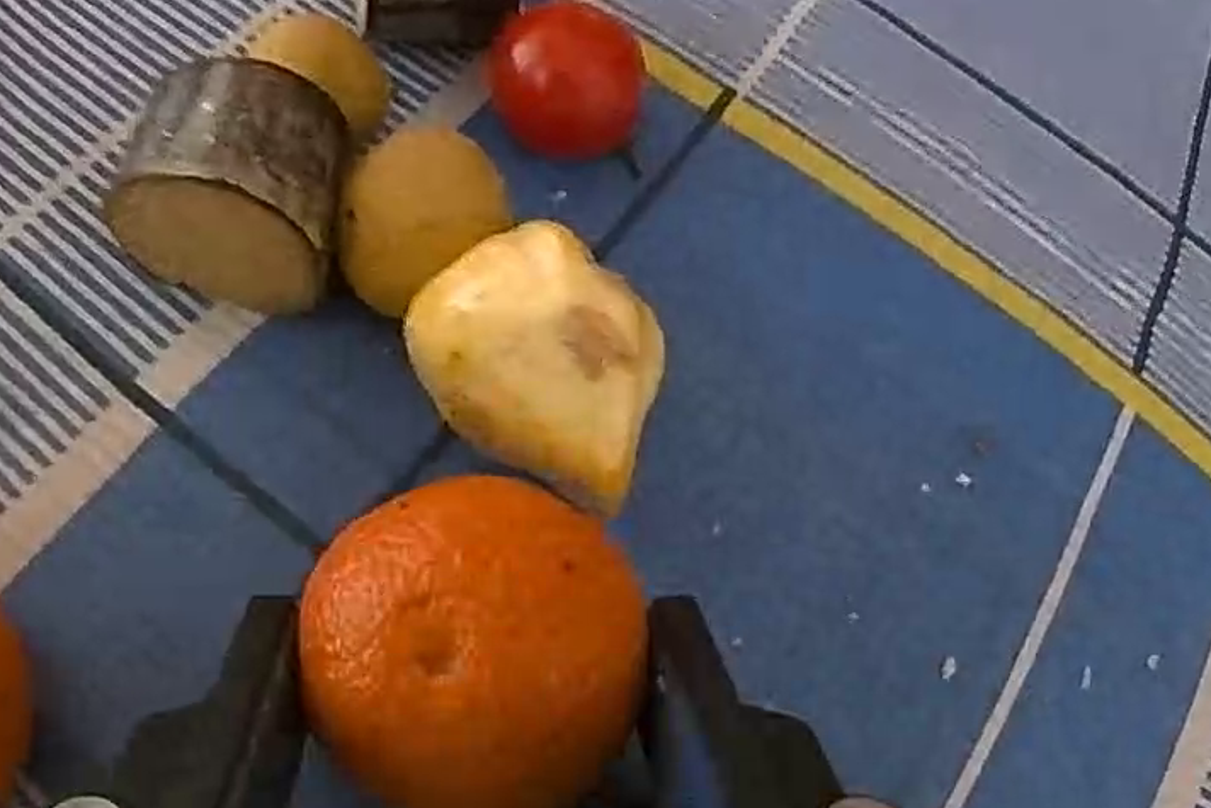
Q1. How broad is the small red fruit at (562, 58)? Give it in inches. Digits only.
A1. 1.0

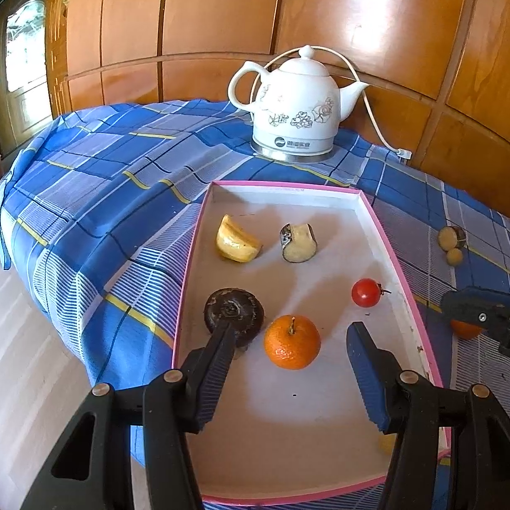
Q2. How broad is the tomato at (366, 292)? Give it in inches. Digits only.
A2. 1.1

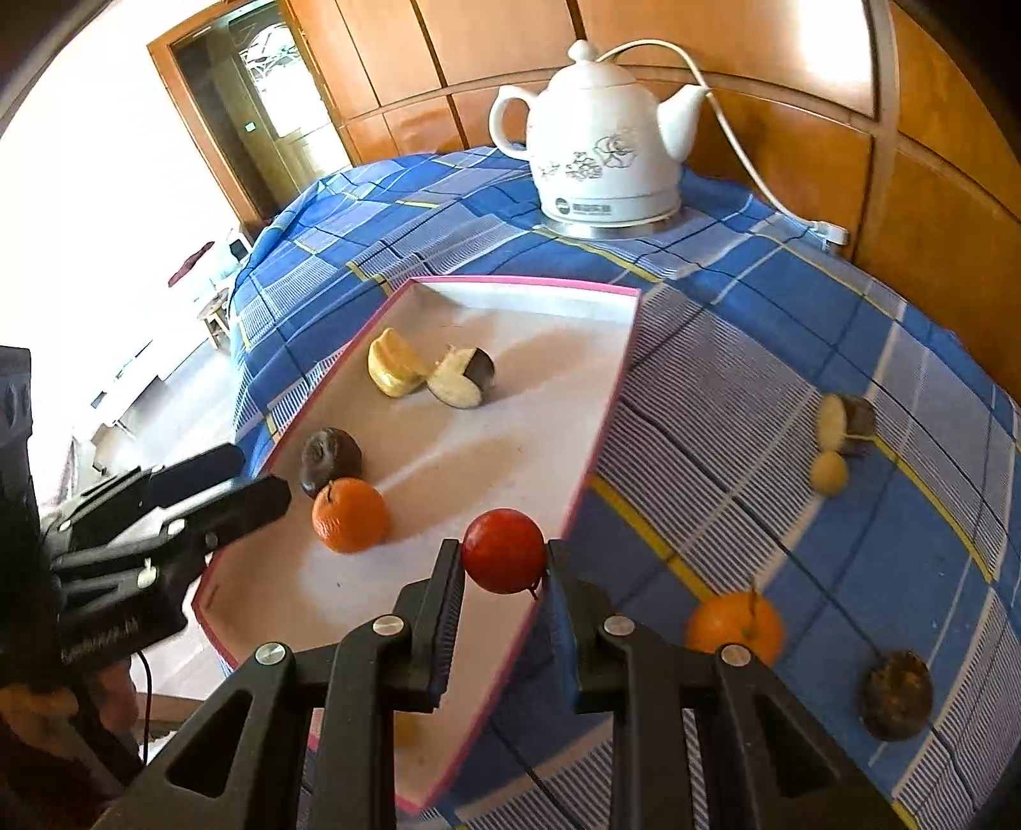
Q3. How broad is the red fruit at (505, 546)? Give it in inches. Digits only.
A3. 1.0

